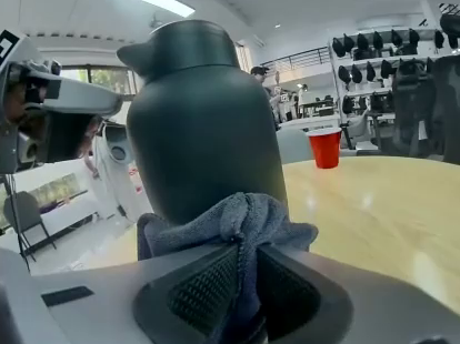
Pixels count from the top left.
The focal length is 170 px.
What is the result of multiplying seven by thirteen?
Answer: Ninety-one.
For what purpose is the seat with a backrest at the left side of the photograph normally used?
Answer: Sitting.
In this picture, how far from the camera is the red cup seen at [326, 145] (mm)? Use a full sentence.
Answer: Seen from the camera, the red cup seen at [326, 145] lies at a depth of 313 millimeters.
The red cup seen at [326, 145] — how wide is it in reality (mm)? Use a full sentence.
Answer: The red cup seen at [326, 145] is approximately 56 millimeters in width.
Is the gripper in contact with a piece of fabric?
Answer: Yes, it is.
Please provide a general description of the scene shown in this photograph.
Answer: The photograph shows a bright, spacious indoor room viewed from just behind a gripper that is holding a bunched grey-blue cloth against a large dark vessel. A light wooden table with a red cup on it extends to the right. Racks of dark items, a chair, windows and robotic equipment are visible in the surroundings.
